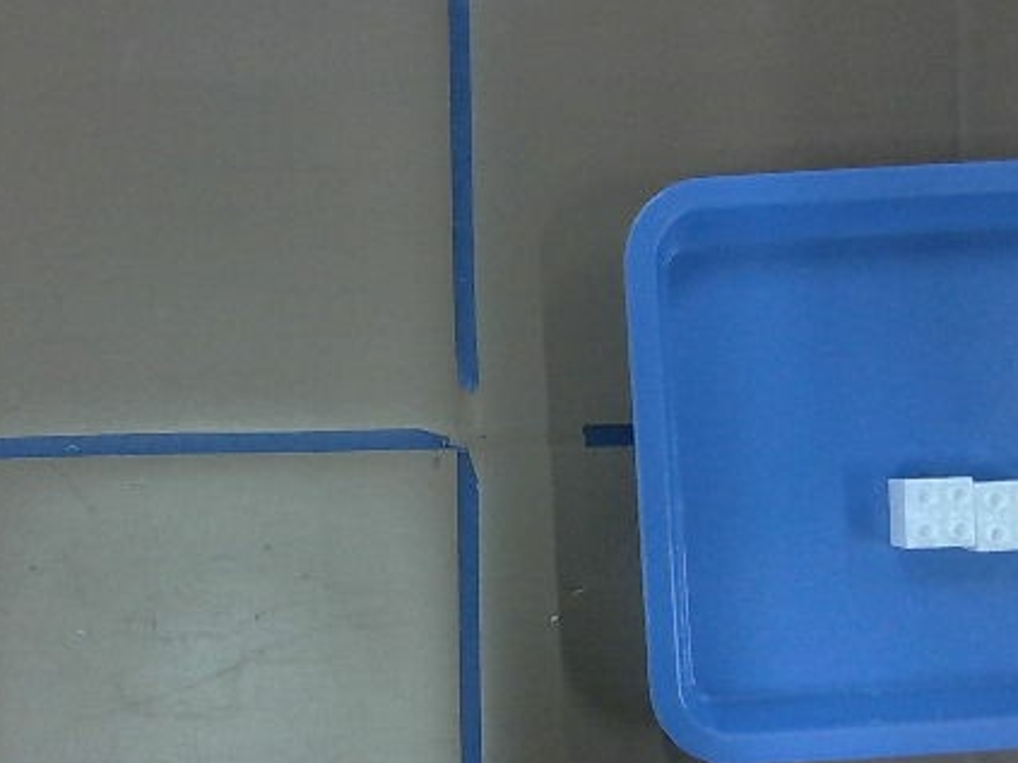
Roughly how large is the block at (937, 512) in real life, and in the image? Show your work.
Actual span ≈ 3.7 cm
Edge pixels: (891, 512), (973, 512)
Span in pixels = 973 − 891 = 82 px
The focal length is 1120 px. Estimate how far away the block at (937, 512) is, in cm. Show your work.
Depth = focal length × actual span ÷ span in pixels = 1120 × 3.7 ÷ 82 = 50.5 cm
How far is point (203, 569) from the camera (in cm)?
53.4
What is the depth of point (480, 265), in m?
0.535
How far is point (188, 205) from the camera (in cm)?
53.4
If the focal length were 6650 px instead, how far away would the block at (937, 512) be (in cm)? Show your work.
Depth = focal length × actual span ÷ span in pixels = 6650 × 3.7 ÷ 82 = 300.1 cm
